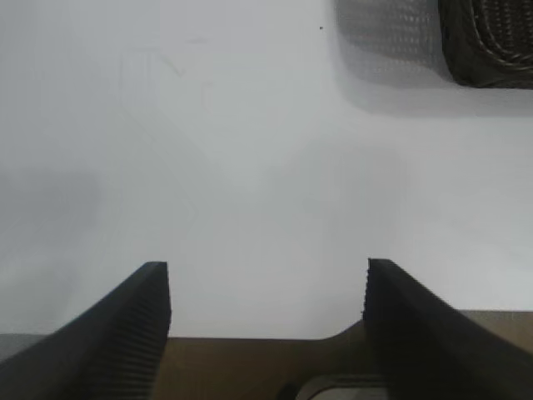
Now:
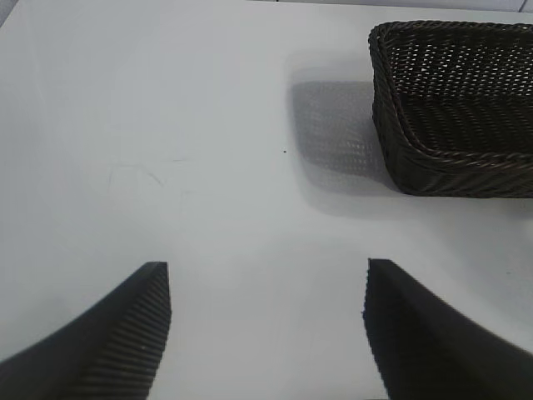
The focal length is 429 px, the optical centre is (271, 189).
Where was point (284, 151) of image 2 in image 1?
[320, 27]
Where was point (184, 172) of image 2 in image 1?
[203, 58]
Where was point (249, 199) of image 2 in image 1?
[278, 93]
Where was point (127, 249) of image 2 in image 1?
[148, 154]
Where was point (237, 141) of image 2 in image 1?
[264, 13]
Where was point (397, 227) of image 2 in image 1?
[446, 127]
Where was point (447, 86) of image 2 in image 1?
out of view
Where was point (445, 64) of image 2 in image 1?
out of view
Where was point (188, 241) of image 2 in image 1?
[213, 145]
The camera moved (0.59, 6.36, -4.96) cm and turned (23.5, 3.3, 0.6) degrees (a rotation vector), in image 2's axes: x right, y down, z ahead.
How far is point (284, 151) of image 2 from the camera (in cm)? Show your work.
In image 1: (320, 27)
Lens distortion: small
Corrected for the turn = (320, 27) rotated by (-23.5, -3.3, -0.6) degrees = (292, 210)
Shift in y = 210 − 151 = 59 px
Pixels from centre = 210 − 189 = 21 px
Depth = (focal length × move down − pixels from centre × move ahead) ÷ shift = (429 × 6.36 − 21 × (-4.96)) ÷ 59 = (2728.44 − (-104.16)) ÷ 59 = 2832.6 ÷ 59 = 48.0 cm
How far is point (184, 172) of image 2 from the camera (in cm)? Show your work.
In image 1: (203, 58)
Lens distortion: small
Corrected for the turn = (203, 58) rotated by (-23.5, -3.3, -0.6) degrees = (180, 238)
Shift in y = 238 − 172 = 66 px
Pixels from centre = 238 − 189 = 49 px
Depth = (focal length × move down − pixels from centre × move ahead) ÷ shift = (429 × 6.36 − 49 × (-4.96)) ÷ 66 = (2728.44 − (-243.04)) ÷ 66 = 2971.48 ÷ 66 = 45.0 cm
